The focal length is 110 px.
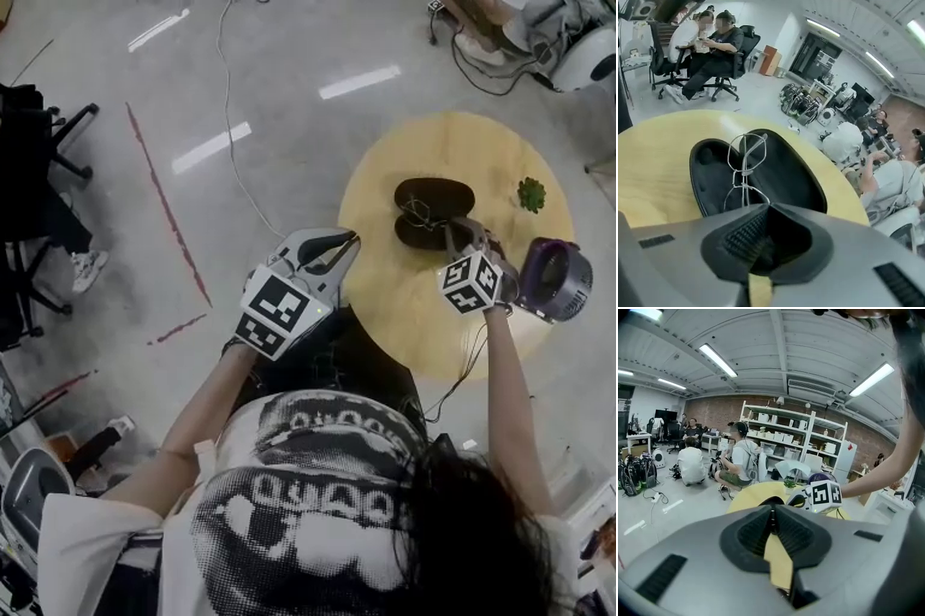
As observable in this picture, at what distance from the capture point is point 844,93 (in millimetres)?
3060

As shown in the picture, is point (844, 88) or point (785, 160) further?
point (844, 88)

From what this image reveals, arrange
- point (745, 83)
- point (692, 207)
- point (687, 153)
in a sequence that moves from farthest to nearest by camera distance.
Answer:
1. point (745, 83)
2. point (687, 153)
3. point (692, 207)

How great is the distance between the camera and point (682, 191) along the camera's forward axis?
0.10 m

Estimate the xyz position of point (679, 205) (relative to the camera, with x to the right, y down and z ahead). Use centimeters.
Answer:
(-10.1, 5.9, 9.1)

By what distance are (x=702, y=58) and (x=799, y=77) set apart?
489.0 cm

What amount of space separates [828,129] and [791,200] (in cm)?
283.4

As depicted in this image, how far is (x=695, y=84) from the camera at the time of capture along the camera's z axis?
2.876ft

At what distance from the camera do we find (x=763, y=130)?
0.556ft

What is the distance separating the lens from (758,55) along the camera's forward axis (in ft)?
8.69

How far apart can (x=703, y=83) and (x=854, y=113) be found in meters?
4.19

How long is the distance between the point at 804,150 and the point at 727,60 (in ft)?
4.65

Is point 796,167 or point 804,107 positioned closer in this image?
point 796,167

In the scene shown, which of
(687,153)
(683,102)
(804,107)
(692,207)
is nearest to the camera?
(692,207)

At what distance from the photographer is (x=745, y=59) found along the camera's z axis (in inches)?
45.25

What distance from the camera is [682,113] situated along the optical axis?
163 millimetres

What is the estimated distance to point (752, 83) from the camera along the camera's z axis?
2.31 m

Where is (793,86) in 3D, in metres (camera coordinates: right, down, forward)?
(0.488, -1.489, 2.155)

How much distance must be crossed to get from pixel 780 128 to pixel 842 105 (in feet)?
14.09

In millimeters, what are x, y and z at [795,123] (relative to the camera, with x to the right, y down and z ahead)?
(435, -550, 1909)

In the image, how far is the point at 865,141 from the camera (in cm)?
211.0

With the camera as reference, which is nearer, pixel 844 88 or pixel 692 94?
pixel 692 94

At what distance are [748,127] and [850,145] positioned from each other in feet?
4.88
